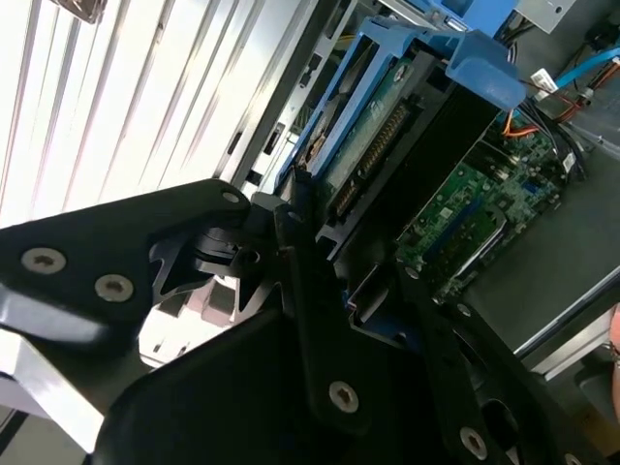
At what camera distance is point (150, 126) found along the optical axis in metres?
0.456

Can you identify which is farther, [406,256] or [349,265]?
[406,256]

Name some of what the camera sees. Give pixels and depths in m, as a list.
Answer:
- disk (373,145): 0.121 m

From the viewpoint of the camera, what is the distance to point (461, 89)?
10.6 cm

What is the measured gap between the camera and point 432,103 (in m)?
0.111

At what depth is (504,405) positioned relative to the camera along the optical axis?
9.3cm

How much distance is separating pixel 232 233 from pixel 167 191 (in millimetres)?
21

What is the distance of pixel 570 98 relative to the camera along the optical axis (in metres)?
0.360

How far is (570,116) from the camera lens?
1.194 ft

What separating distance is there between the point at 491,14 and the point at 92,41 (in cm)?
39.4

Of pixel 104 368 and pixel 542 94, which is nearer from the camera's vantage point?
pixel 104 368

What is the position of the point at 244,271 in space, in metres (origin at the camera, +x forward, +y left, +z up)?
(0.111, 0.018, -0.012)

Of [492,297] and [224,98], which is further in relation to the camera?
[492,297]

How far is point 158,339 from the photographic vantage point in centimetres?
64.6

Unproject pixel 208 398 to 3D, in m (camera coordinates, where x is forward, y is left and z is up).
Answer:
(0.060, 0.016, -0.027)

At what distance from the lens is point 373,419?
6.7cm

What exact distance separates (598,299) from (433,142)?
0.342m

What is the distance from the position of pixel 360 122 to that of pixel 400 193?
0.035 meters
